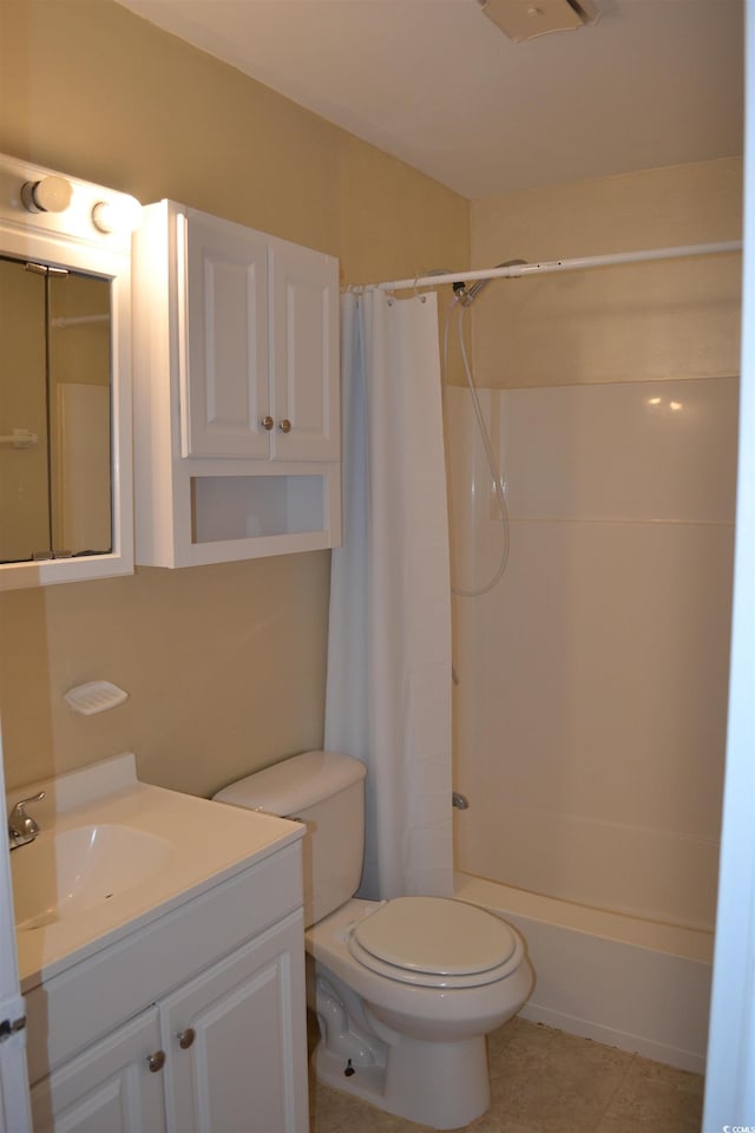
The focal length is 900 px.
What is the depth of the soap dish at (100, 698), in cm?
181.0
